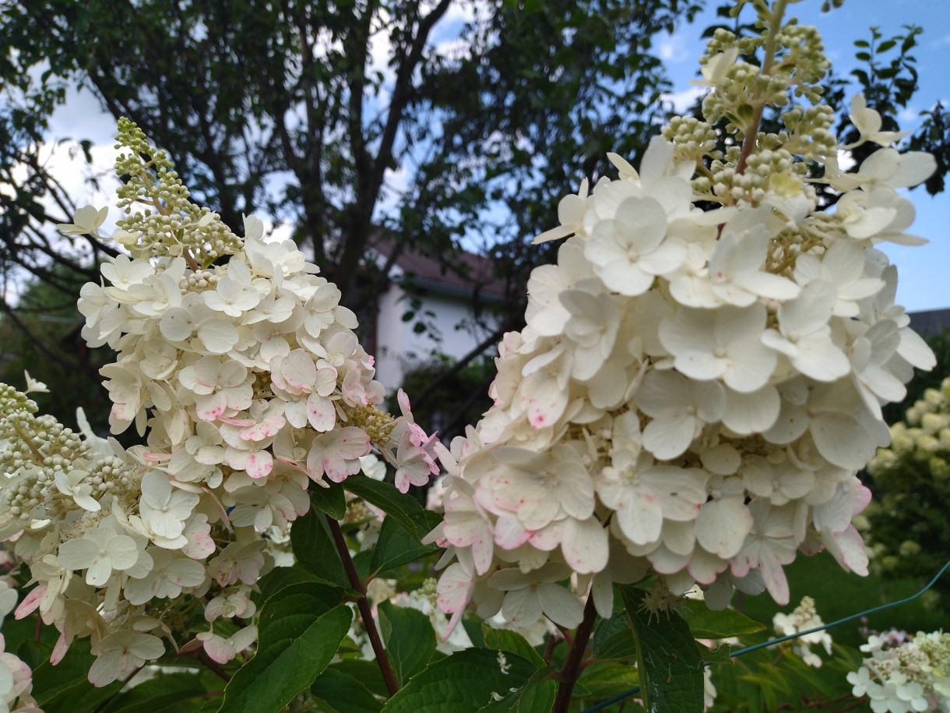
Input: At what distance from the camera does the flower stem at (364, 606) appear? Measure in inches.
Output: 15 in
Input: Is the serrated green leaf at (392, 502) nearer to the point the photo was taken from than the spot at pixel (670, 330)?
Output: no
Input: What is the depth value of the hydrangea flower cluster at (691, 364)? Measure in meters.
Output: 0.30 m
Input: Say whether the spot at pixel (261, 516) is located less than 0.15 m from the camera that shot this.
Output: no
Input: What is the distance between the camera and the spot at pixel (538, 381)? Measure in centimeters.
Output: 32 cm
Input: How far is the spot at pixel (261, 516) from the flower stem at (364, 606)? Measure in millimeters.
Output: 63 mm
